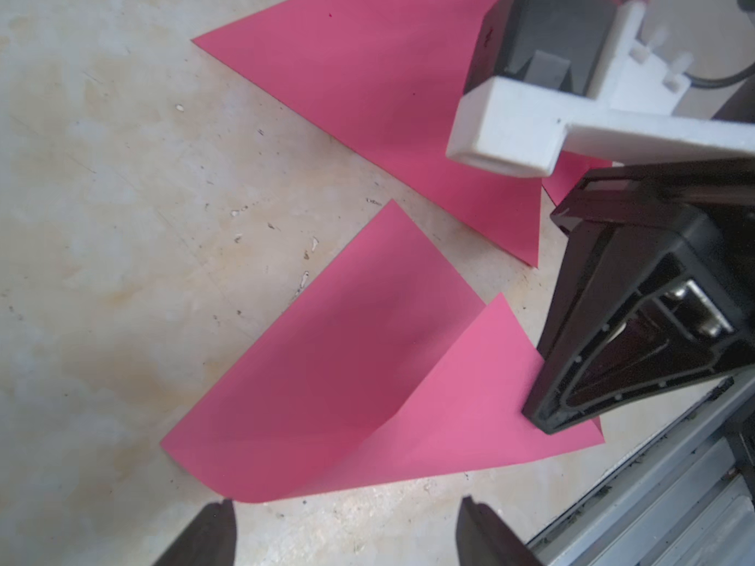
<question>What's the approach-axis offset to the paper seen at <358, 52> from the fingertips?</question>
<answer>228 mm in the pointing direction.</answer>
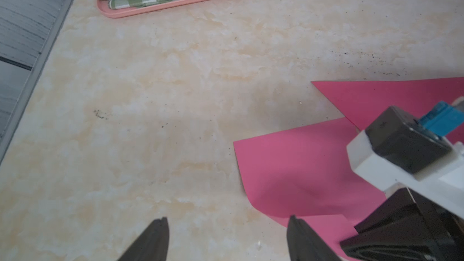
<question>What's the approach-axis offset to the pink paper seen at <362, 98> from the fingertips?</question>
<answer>212 mm in the pointing direction.</answer>
